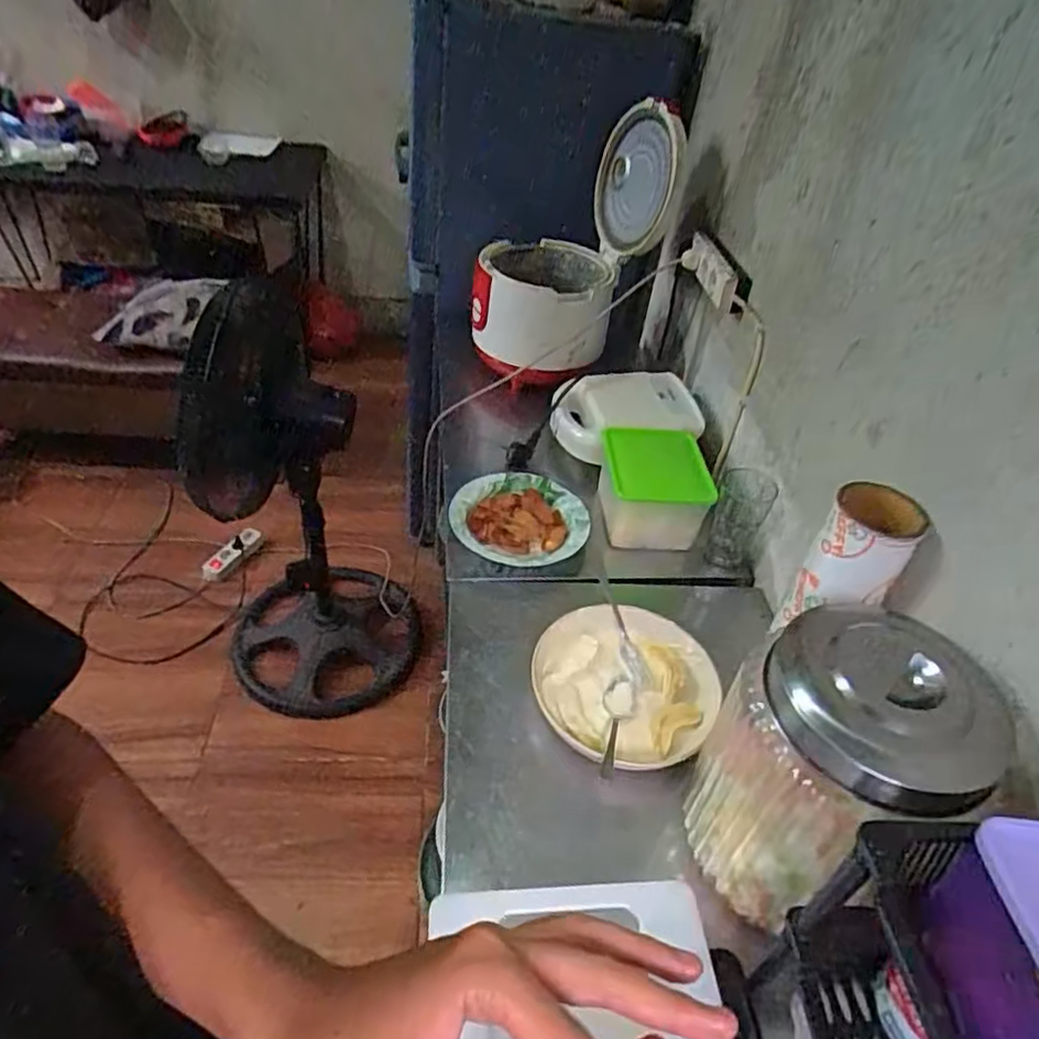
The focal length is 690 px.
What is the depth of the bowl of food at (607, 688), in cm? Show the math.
Edges: (531, 687), (722, 687)
Physical span ≈ 23.4 cm
Apparent span = 722 - 531 = 191 px
Depth = focal length · physical span / apparent span = 690 · 23.4 / 191 = 84.5 cm
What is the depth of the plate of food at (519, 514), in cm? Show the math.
Edges: (448, 520), (591, 520)
Physical span ≈ 21.8 cm
Apparent span = 591 - 448 = 143 px
Depth = focal length · physical span / apparent span = 690 · 21.8 / 143 = 105.2 cm
